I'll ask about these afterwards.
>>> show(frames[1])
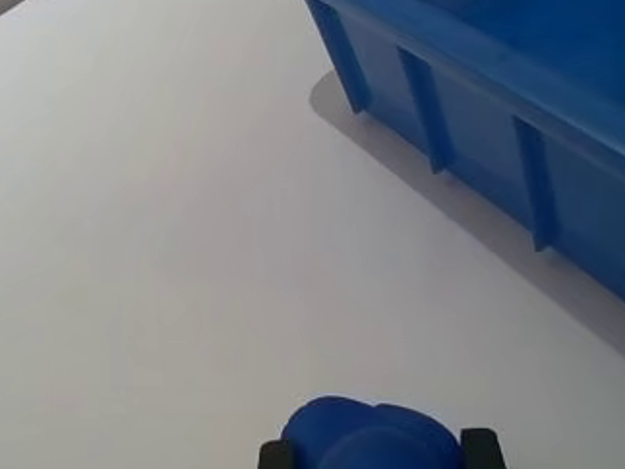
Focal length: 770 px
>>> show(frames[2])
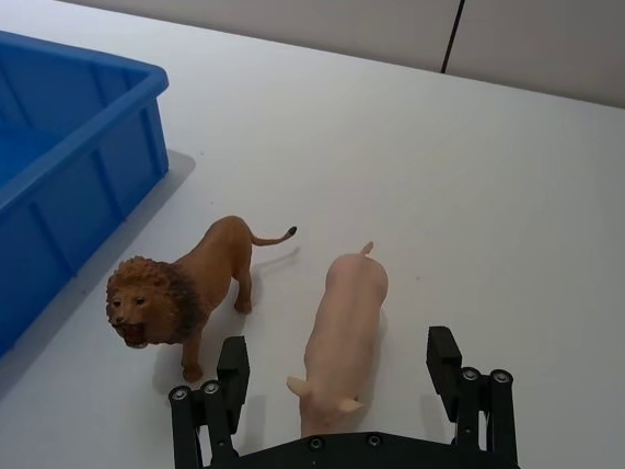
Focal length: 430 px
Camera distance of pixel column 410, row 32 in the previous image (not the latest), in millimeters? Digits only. 173
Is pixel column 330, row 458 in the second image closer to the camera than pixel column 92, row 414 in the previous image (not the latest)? Yes
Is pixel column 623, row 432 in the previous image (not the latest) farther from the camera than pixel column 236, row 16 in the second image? No
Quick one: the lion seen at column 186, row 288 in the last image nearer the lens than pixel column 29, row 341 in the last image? Yes
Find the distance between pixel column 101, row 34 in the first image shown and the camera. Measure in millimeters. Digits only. 382
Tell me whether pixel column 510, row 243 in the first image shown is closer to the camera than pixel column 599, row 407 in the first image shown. No
